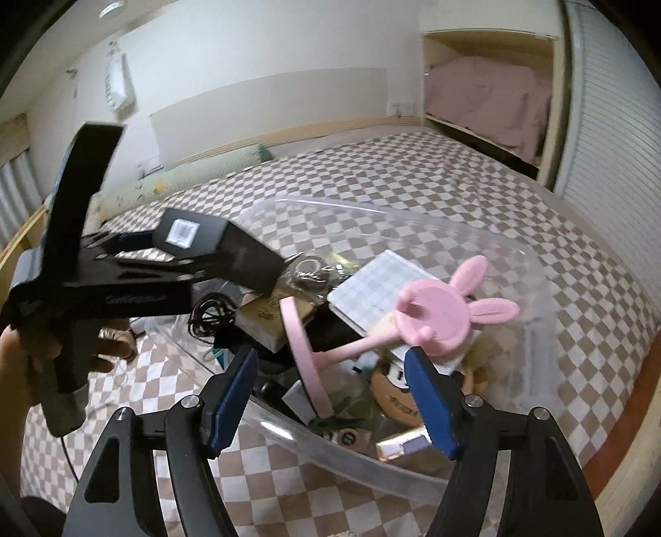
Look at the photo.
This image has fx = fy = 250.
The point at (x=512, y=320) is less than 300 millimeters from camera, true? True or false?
True
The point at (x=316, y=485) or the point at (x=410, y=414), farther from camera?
The point at (x=316, y=485)
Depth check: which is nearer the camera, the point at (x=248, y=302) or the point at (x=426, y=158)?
The point at (x=248, y=302)
